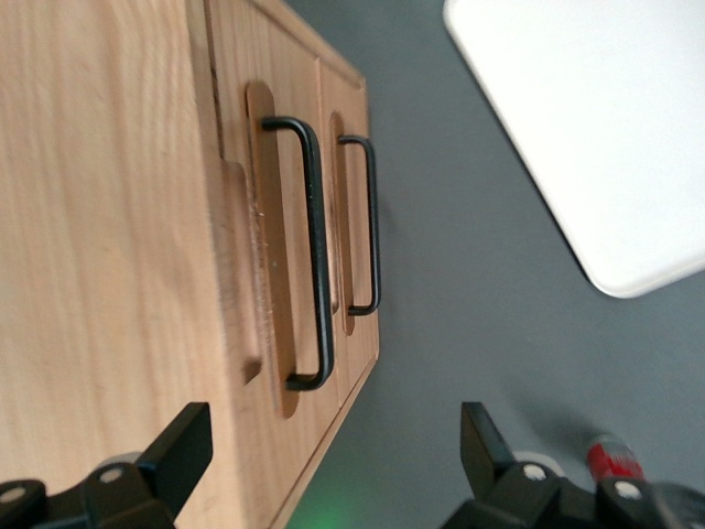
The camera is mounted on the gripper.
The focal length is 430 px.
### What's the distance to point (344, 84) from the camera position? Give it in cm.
roughly 40.9 cm

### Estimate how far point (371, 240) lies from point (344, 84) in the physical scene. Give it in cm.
roughly 15.3 cm

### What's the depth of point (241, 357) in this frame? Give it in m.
roughly 0.212 m

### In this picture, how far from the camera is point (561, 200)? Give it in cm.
roughly 46.7 cm

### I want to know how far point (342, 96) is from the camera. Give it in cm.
roughly 39.8 cm

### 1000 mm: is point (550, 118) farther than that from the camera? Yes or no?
no

